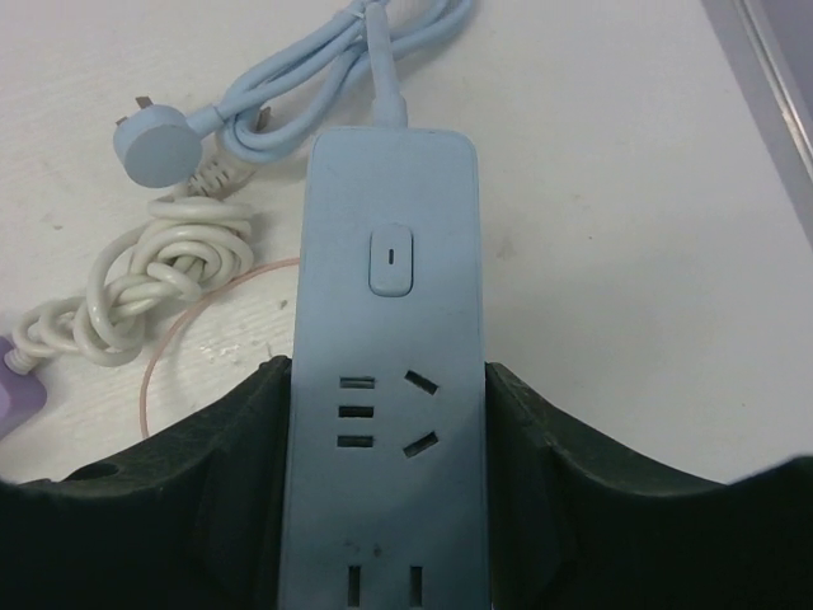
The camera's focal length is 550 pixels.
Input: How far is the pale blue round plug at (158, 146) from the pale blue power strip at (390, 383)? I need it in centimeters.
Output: 19.2 cm
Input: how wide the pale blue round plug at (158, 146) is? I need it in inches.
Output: 1.4 in
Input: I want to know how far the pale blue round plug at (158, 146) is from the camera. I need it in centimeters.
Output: 25.7 cm
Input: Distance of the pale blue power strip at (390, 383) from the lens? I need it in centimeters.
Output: 12.8 cm
